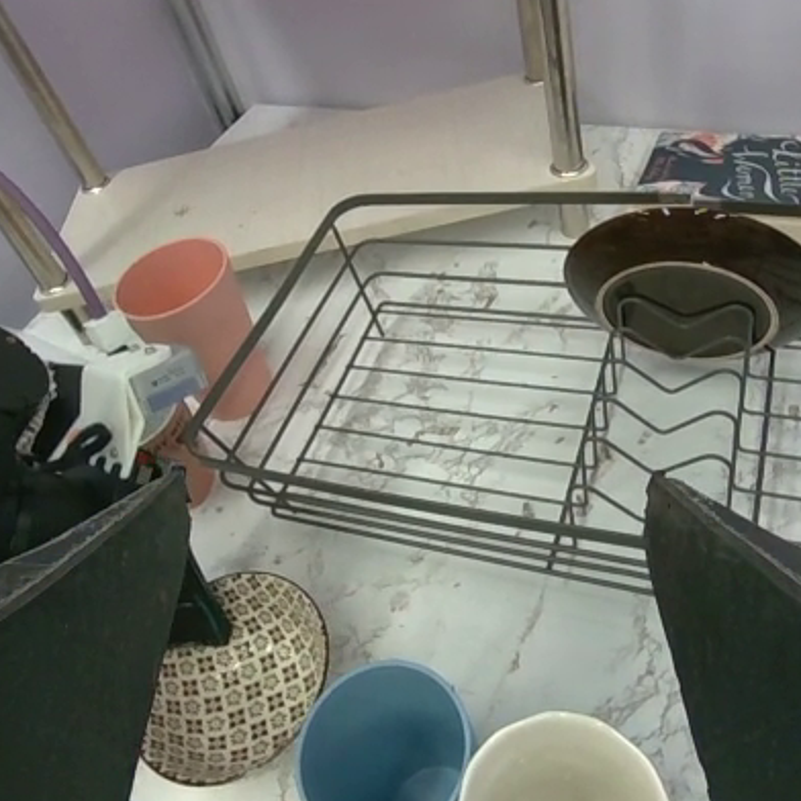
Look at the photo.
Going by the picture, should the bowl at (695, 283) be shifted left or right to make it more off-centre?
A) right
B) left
A) right
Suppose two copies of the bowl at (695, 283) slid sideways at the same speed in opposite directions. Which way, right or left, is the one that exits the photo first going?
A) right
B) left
A) right
